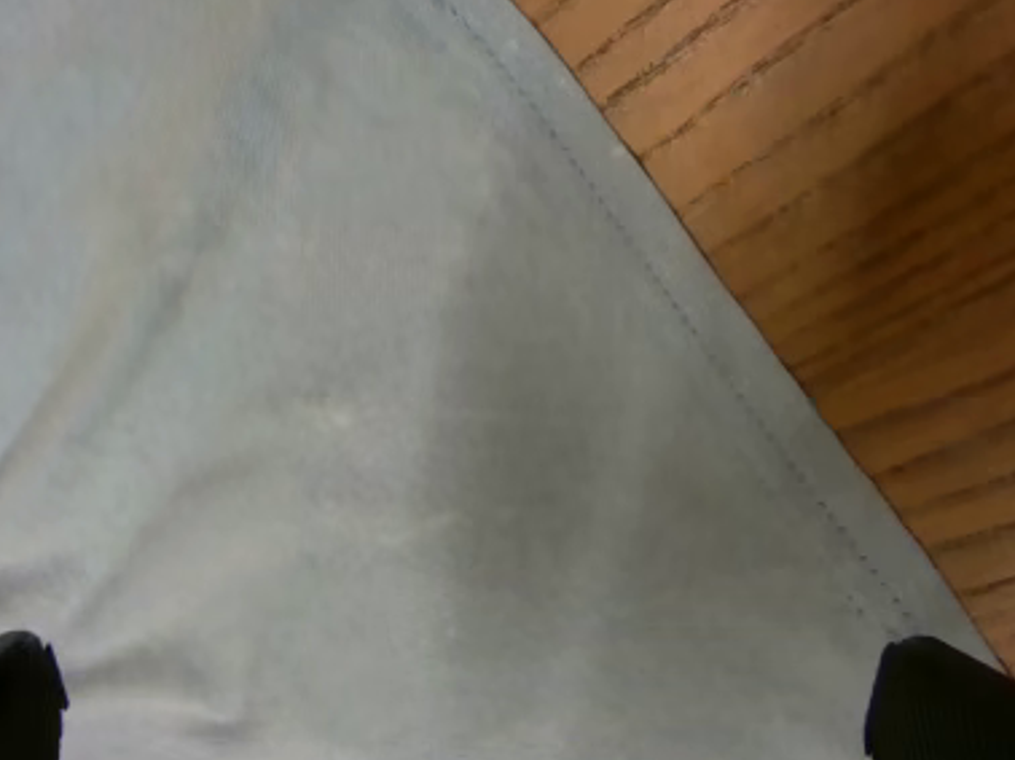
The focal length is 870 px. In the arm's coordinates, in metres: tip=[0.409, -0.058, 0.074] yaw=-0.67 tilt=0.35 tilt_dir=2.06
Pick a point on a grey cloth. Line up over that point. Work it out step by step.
Grey cloth: at (189, 342)
Spot straight below the gripper: (601, 426)
Gap right in the picture ≈ -0.094 m
Gap up in the picture ≈ 0.008 m
Picture right, in the arm's axes = (cos(yaw), sin(yaw)) = (cos(-0.67), sin(-0.67)) = (0.784, -0.621)
Picture up, in the arm's axes = (-sin(yaw), cos(yaw)) = (0.621, 0.784)
Move = gap right * picture right + gap up * picture up = -0.094 * (0.784, -0.621) + 0.008 * (0.621, 0.784) = (-0.069, 0.065) m
Goal = tip + move = (0.409, -0.058) + (-0.069, 0.065) = (0.340, 0.007) m
Distance to move = sqrt((-0.069)^2 + 0.065^2) = 0.095 m
Already lined up (within 0.02 m)? 0.095 >= 0.02, so no
